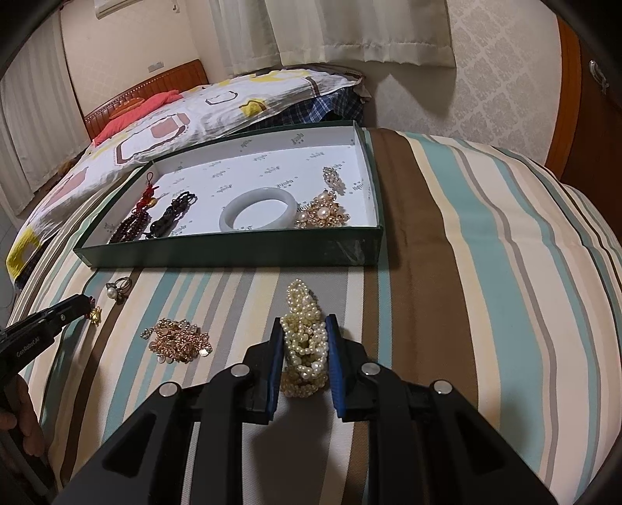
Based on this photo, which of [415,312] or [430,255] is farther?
[430,255]

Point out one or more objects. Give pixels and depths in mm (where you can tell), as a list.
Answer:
- white bangle [259,208]
- green box [233,255]: 160 mm

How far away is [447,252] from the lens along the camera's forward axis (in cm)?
15.1

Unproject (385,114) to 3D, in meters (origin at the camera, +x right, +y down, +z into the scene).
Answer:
(0.323, -0.598, 0.755)

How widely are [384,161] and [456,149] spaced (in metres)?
0.117

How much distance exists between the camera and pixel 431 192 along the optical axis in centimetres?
19.8

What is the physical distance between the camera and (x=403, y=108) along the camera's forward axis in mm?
674

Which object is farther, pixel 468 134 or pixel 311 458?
pixel 468 134

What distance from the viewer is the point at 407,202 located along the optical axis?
193mm

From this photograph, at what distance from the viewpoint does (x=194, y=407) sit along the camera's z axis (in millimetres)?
61

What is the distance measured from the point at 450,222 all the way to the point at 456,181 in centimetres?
8.0

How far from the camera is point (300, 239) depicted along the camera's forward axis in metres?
0.142

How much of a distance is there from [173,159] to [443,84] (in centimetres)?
78.1

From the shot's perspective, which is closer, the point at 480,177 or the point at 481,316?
the point at 481,316

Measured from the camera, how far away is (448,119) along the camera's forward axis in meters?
0.560

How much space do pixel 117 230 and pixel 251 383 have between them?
0.911ft

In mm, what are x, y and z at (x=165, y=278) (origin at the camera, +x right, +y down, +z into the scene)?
(-116, 10, 178)

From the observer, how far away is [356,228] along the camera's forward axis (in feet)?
0.428
